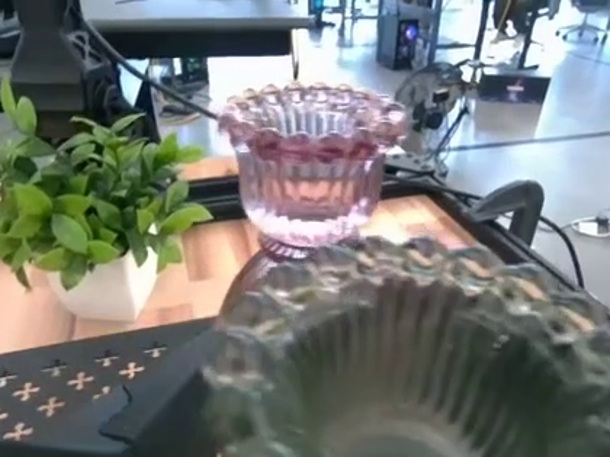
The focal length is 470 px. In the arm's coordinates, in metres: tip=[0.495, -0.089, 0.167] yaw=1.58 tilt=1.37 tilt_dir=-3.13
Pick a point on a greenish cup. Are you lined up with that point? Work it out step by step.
Greenish cup: at (439, 361)
Spot straight below the gripper: below the image
Error right in the image ≈ 0.012 m
Error up in the image ≈ -0.027 m, after correcting for the viewing angle (in raw pixels, the point is above the landing spot)
Image right, in the arm's axes = (cos(yaw), sin(yaw)) = (cos(1.58), sin(1.58)) = (-0.009, 1.000)
Image up, in the arm's axes = (-sin(yaw), cos(yaw)) = (-1.000, -0.009)
Move = error right × image right + error up × image up = 0.012 × (-0.009, 1.000) + (-0.027) × (-1.000, -0.009) = (0.027, 0.012) m
Goal = tip + move = (0.495, -0.089) + (0.027, 0.012) = (0.522, -0.077) m
Distance to move = √(0.027² + 0.012²) = 0.030 m
Lined up (within 0.02 m)? 0.030 ≥ 0.02, so no
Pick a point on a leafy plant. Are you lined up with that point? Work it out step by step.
Leafy plant: at (76, 203)
Spot straight below the gripper: below the image
Error right in the image ≈ -0.150 m
Error up in the image ≈ 0.180 m
Image right, in the arm's axes = (cos(yaw), sin(yaw)) = (cos(1.58), sin(1.58)) = (-0.009, 1.000)
Image up, in the arm's axes = (-sin(yaw), cos(yaw)) = (-1.000, -0.009)
Move = error right × image right + error up × image up = -0.150 × (-0.009, 1.000) + 0.180 × (-1.000, -0.009) = (-0.179, -0.152) m
Goal = tip + move = (0.495, -0.089) + (-0.179, -0.152) = (0.316, -0.241) m
Distance to move = √((-0.179)² + (-0.152)²) = 0.235 m
Lined up (within 0.02 m)? 0.235 ≥ 0.02, so no
